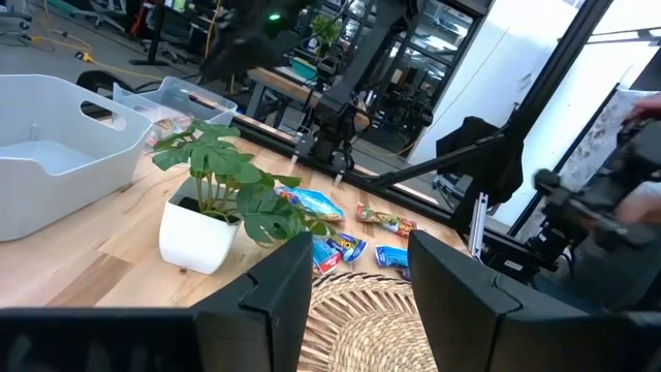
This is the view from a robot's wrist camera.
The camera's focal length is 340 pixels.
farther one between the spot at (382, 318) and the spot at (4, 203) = The spot at (382, 318).
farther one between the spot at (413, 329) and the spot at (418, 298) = The spot at (413, 329).
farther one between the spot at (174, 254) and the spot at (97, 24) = The spot at (97, 24).
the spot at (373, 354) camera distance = 30.2 cm.
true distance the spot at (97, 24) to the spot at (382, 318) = 471.1 cm.
